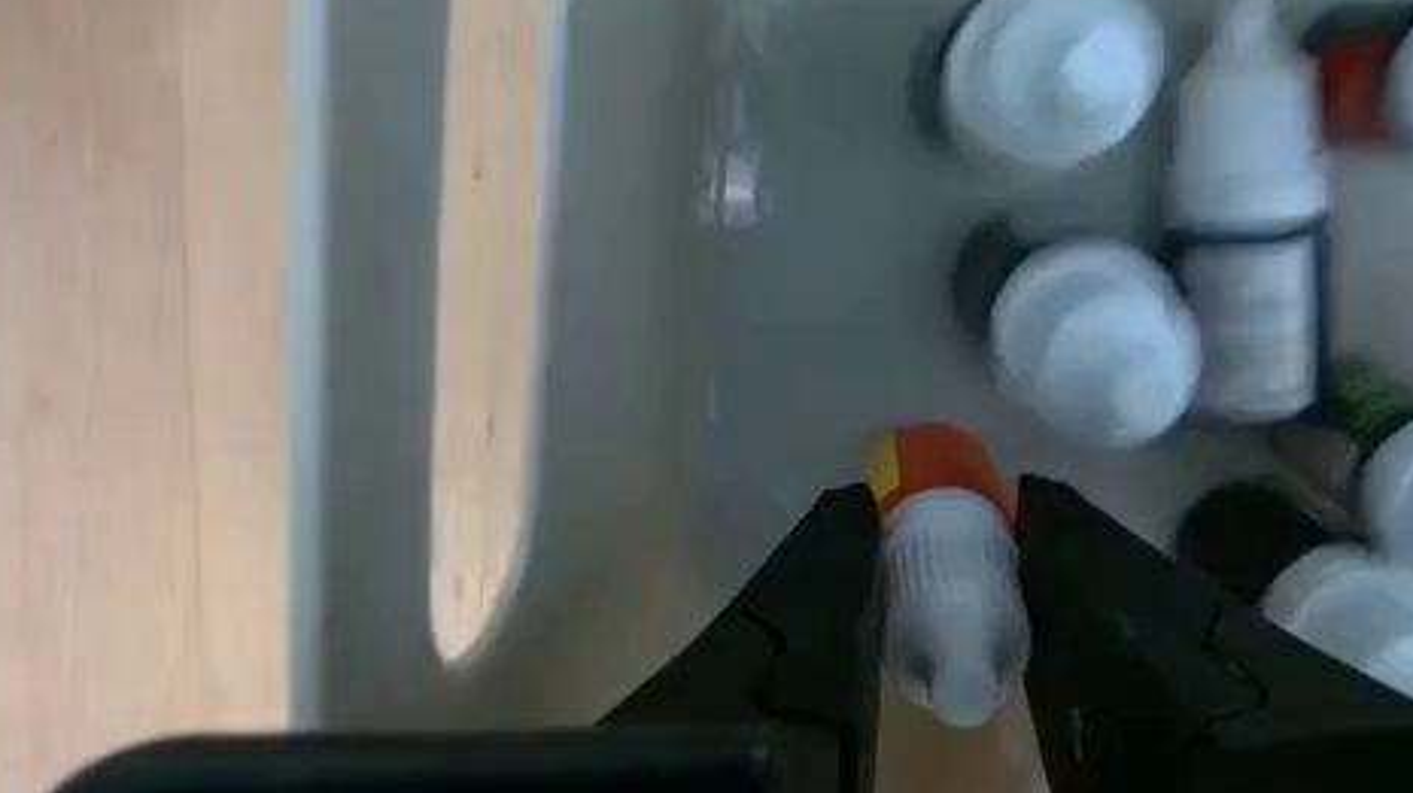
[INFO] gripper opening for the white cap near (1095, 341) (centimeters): 2.3
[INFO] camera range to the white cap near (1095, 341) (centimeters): 10.4
